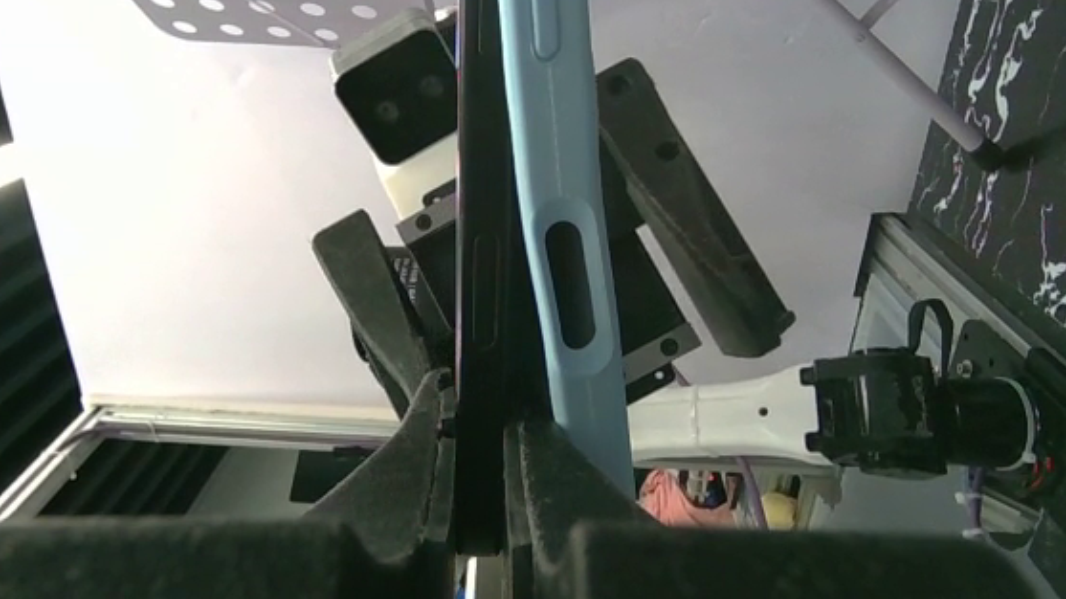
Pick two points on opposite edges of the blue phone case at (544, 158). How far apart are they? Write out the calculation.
Physical size ~ 1.1 cm
Endpoints: (514, 161), (598, 154)
Size in the image = sqrt((598 - 514)**2 + (161 - 154)**2) = 84 px
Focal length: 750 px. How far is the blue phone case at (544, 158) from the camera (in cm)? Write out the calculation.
Distance = focal length * physical size / size in the image = 750 * 1.1 / 84 = 9.8 cm
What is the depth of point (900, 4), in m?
0.67
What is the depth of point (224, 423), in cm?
93.9
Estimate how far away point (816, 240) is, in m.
0.79
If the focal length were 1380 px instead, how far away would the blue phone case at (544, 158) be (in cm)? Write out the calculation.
Distance = focal length * physical size / size in the image = 1380 * 1.1 / 84 = 18.1 cm
